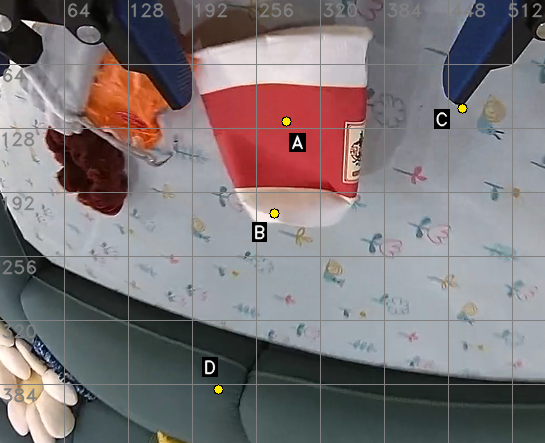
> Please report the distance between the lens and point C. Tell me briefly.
5.4 in.
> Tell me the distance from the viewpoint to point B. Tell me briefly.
Roughly 6.2 in.
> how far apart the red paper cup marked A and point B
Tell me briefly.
Close to 1.7 in.
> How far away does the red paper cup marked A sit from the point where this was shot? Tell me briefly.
It's 5.4 in away.
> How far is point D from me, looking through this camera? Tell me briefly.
Roughly 24.2 in.
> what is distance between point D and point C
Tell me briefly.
About 25.1 in apart.
